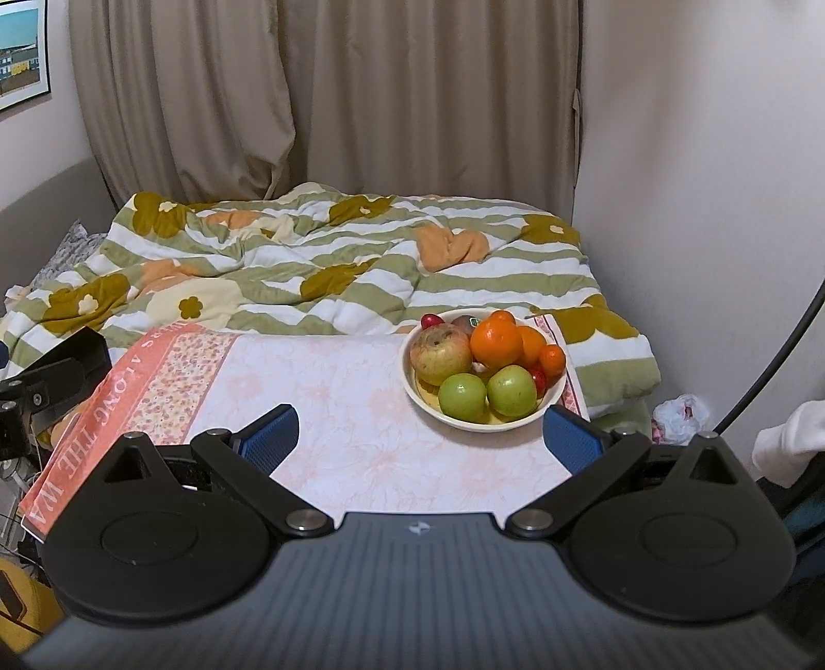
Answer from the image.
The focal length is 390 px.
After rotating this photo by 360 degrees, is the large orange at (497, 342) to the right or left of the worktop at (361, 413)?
right
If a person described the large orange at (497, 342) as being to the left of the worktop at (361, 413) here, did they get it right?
no
